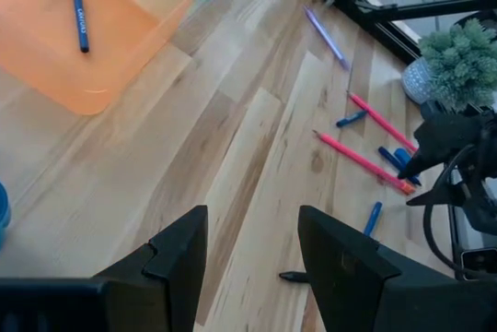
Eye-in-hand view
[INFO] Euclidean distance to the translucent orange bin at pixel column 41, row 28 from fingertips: 298 mm
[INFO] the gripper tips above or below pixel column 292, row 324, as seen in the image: above
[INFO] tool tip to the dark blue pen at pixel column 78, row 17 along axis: 234 mm
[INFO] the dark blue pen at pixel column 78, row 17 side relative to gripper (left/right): left
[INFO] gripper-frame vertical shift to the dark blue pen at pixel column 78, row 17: 96 mm up
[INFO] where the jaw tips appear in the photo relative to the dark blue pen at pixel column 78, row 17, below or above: below
